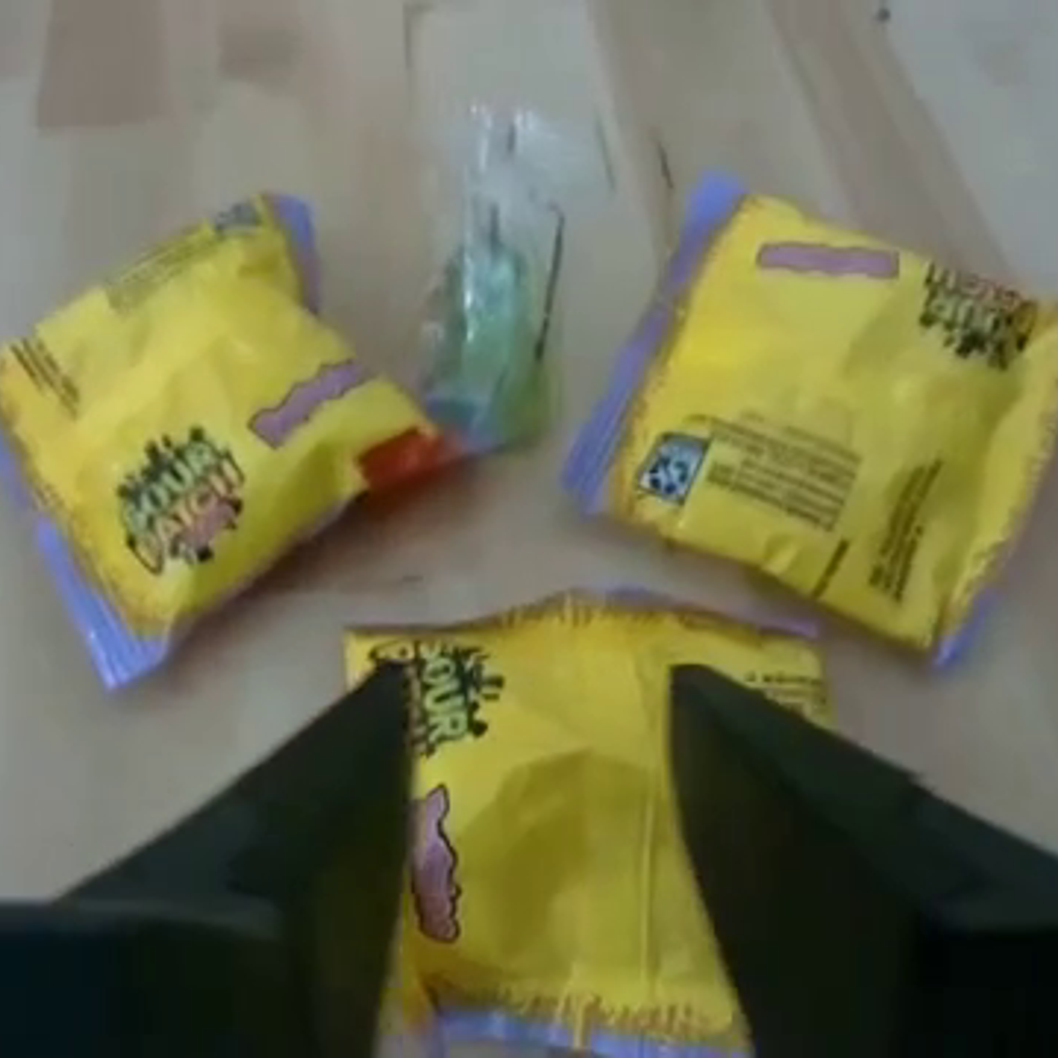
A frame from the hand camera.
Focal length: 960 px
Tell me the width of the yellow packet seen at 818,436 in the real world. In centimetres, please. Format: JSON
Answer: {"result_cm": 7.4}
